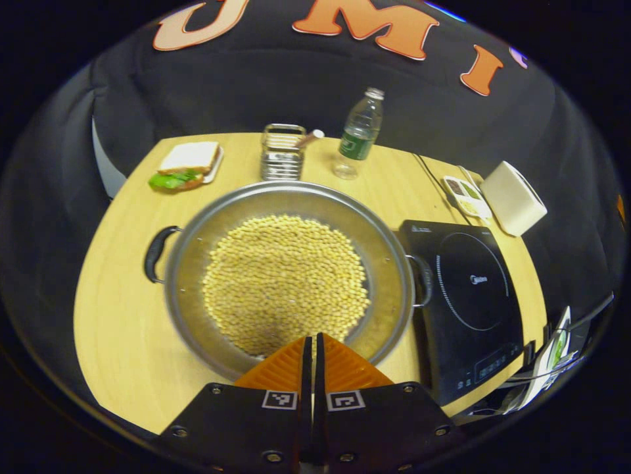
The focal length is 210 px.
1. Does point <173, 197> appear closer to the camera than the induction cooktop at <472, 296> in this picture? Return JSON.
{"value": false}
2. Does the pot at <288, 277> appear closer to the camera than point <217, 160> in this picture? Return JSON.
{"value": true}
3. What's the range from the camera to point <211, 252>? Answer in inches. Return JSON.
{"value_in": 9.4}
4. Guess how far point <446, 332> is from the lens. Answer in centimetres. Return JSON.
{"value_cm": 18.8}
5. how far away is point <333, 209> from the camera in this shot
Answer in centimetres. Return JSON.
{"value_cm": 27.9}
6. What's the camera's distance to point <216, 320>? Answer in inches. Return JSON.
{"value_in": 7.7}
